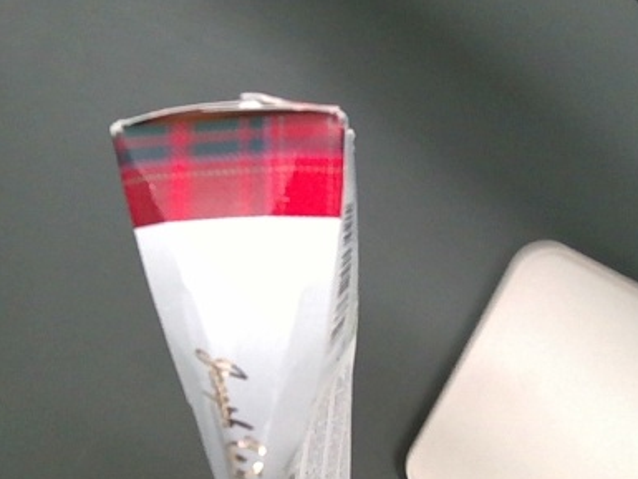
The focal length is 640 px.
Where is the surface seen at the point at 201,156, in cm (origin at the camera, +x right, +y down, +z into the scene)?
(-2.2, -1.5, 12.3)

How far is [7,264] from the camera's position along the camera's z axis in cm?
56.4

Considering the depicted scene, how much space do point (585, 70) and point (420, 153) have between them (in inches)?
6.23

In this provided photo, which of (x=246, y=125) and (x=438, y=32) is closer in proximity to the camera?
(x=246, y=125)

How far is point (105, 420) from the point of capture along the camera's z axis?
580 mm

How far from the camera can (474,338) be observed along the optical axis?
0.584 m

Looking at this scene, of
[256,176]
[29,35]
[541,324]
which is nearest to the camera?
[256,176]

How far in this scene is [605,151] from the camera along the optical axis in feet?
1.888

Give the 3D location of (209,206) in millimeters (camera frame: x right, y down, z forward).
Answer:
(-20, -6, 122)

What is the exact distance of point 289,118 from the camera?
0.402 feet

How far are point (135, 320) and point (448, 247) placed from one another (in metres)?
0.288

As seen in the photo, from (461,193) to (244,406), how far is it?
1.582 feet

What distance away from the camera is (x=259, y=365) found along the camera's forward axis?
4.68 inches

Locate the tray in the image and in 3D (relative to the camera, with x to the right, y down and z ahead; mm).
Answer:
(632, 418), at (301, 171, 598)

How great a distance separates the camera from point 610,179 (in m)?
0.578

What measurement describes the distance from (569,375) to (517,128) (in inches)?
9.15

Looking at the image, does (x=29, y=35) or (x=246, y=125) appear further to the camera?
(x=29, y=35)

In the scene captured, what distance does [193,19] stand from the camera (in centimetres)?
55.2

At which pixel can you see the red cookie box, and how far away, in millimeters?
(259, 337), 119 millimeters
